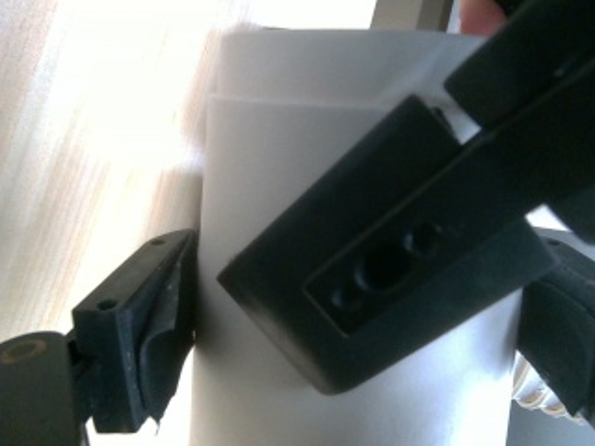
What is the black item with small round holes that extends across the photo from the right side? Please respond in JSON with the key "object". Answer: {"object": "part of a robotic gripper or hand"}
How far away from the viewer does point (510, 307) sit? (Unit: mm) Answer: 72 millimeters or so.
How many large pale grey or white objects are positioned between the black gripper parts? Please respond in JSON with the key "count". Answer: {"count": 1}
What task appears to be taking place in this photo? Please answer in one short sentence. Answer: A black robotic gripper appears to be grasping or handling a smooth, pale object.
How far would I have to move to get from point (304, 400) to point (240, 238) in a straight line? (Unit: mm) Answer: I get 29 millimeters.
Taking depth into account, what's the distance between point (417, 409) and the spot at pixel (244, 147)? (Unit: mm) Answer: About 52 millimeters apart.
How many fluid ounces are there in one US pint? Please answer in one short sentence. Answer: One US pint contains 16 US fluid ounces.
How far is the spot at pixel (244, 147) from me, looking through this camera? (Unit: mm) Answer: 67 millimeters, roughly.
